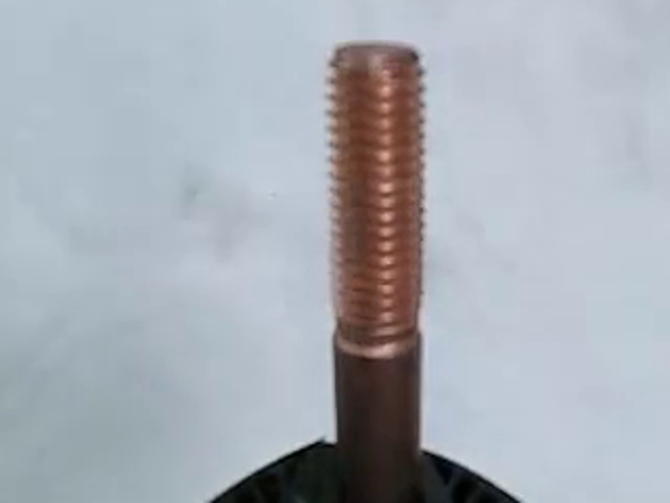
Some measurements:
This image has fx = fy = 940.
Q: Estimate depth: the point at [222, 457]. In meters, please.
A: Approximately 0.229 meters.
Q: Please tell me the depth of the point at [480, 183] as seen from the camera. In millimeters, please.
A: Approximately 203 millimeters.
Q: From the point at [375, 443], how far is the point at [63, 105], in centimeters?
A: Around 14.5 centimeters, point to point.
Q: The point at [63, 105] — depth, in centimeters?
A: It's roughly 22.5 centimeters from the lens.
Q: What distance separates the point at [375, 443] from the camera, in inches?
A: Roughly 4.3 inches from the viewpoint.
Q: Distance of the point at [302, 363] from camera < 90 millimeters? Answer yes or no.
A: No.
